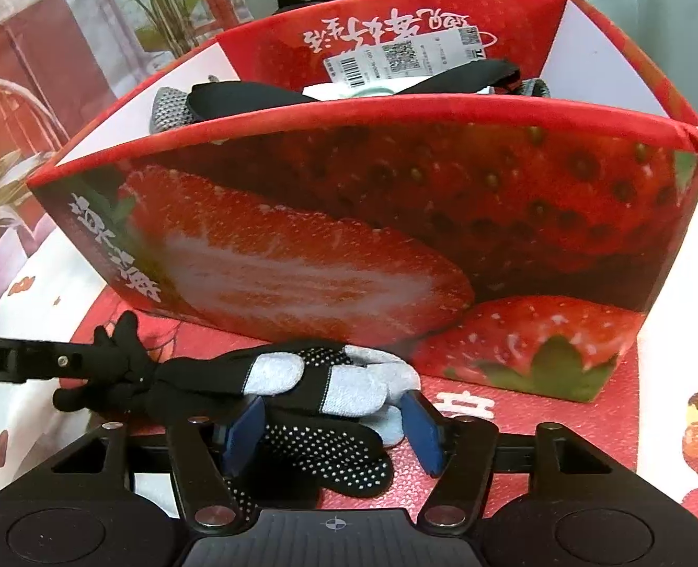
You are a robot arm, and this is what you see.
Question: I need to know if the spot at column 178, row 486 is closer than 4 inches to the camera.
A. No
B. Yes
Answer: B.

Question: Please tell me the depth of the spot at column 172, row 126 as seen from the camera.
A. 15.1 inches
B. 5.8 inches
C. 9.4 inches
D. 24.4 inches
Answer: C.

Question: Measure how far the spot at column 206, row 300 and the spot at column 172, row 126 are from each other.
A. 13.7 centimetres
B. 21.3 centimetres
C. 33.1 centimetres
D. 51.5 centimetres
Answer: A.

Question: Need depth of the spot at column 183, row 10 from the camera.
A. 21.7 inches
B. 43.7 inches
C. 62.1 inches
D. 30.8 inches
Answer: A.

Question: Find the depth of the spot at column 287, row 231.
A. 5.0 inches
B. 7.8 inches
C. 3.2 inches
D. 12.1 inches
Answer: A.

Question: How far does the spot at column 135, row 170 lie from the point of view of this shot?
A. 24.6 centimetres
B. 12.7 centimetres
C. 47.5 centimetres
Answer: B.

